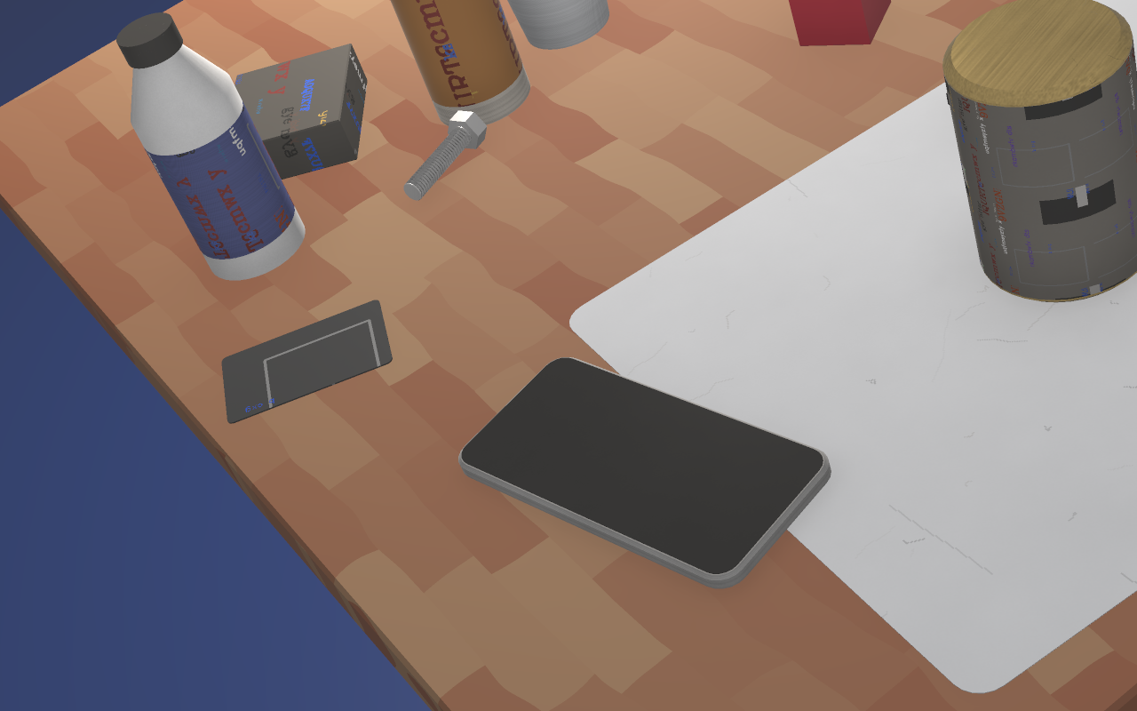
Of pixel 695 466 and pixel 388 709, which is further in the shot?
pixel 388 709

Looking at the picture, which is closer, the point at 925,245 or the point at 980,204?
the point at 980,204

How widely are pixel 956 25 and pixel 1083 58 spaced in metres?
0.250

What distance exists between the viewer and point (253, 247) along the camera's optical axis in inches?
37.22

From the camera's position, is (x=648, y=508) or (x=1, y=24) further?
(x=1, y=24)

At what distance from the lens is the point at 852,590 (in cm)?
67.5

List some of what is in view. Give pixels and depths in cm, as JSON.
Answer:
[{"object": "card", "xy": [305, 361], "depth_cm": 88.5}, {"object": "bolt", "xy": [457, 140], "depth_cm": 97.3}]

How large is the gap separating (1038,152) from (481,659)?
29.7cm

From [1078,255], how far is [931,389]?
0.081m

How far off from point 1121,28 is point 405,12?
0.406 m

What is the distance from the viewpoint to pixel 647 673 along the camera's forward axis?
67.5 cm

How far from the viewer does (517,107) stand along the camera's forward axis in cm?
100.5

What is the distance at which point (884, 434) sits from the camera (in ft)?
2.398

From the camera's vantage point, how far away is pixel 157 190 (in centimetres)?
105.6

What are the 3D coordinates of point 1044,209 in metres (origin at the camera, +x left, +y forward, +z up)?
(-0.192, 0.721, 0.059)

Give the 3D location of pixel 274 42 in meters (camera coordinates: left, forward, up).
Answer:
(0.190, 1.154, 0.202)

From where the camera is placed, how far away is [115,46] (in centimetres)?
122.0

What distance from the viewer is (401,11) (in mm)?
965
